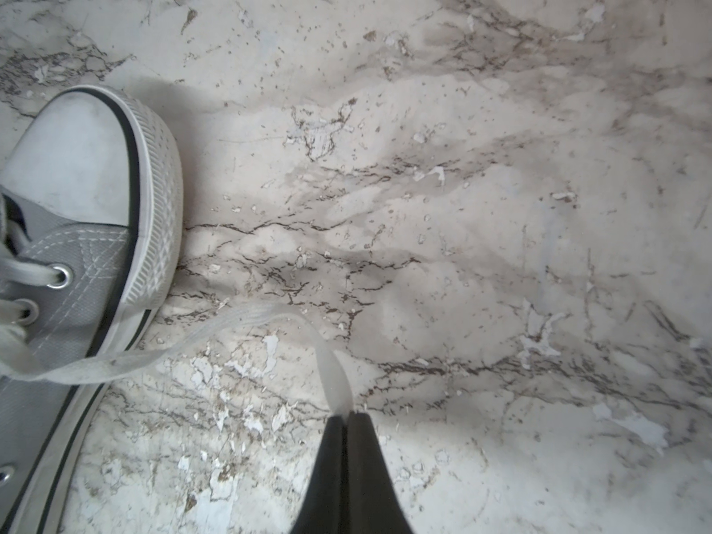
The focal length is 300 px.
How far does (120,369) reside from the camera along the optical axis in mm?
129

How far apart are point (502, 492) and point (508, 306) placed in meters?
0.079

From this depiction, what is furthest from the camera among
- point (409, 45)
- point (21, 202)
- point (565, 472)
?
point (409, 45)

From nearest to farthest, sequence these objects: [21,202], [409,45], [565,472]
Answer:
[21,202]
[565,472]
[409,45]

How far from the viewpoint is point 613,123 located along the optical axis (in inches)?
6.10

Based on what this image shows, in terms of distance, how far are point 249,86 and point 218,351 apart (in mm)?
135

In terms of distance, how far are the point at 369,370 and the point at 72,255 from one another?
134mm

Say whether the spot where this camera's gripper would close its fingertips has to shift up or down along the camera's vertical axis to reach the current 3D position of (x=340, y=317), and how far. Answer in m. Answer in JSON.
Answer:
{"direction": "up", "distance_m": 0.027}

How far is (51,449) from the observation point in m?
0.126

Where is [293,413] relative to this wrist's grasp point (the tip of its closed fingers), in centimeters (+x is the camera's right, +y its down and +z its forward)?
(-2.6, 1.7, 5.0)

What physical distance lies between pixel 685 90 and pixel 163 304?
0.282m

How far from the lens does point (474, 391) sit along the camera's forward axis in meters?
0.145

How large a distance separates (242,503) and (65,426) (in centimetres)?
8.8

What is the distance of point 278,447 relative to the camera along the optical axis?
0.473 feet

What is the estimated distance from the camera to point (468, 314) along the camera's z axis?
14.8 centimetres

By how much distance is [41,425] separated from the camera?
0.370 ft

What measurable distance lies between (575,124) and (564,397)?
0.407ft

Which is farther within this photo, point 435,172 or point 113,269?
point 435,172

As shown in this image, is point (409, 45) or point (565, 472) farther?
point (409, 45)

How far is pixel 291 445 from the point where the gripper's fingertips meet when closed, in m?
0.064

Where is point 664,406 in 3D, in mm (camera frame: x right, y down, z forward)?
(138, 59, 142)

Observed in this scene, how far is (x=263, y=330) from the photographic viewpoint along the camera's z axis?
0.491 feet

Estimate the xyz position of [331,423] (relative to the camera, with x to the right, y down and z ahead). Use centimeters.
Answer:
(-0.7, 4.3, 8.8)

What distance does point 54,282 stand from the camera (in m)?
0.110

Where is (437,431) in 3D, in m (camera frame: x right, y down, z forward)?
(0.038, 0.072, 0.144)

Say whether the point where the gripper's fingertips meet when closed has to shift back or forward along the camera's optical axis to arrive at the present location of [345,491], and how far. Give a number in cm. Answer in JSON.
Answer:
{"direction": "back", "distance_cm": 2.6}

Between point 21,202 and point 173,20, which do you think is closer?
point 21,202
